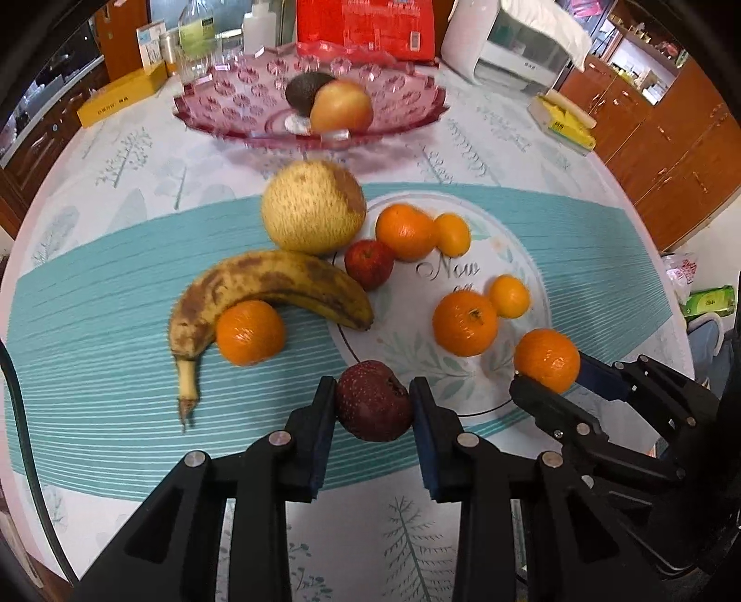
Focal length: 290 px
### If a background remover erased everything farther away than the nearer of the dark red fruit near (374, 406) and the apple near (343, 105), would the dark red fruit near (374, 406) survive?
[A] yes
[B] no
A

### Pulled directly away from the camera, would the apple lead the way ahead of the dark red fruit near (374, 406)?
[A] no
[B] yes
B

